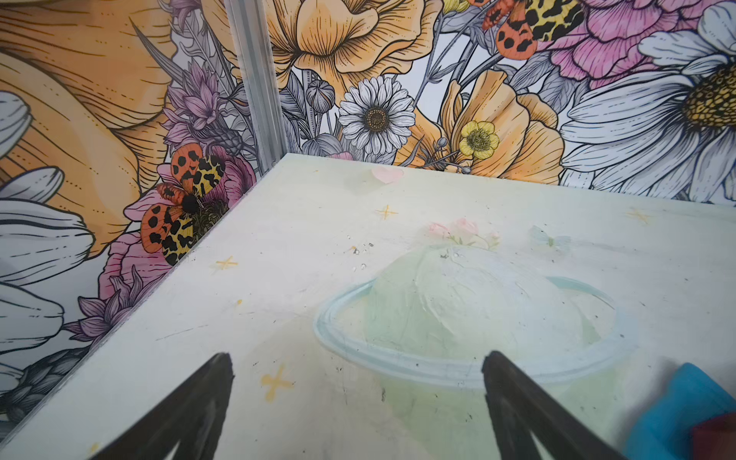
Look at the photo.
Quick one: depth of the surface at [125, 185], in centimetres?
26.3 centimetres
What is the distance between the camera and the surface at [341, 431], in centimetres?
16.9 centimetres
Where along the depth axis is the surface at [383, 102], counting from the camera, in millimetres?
418 millimetres
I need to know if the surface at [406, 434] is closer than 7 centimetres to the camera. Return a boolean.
false
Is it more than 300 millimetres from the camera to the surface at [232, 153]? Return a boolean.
true
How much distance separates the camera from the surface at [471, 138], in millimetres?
416 millimetres
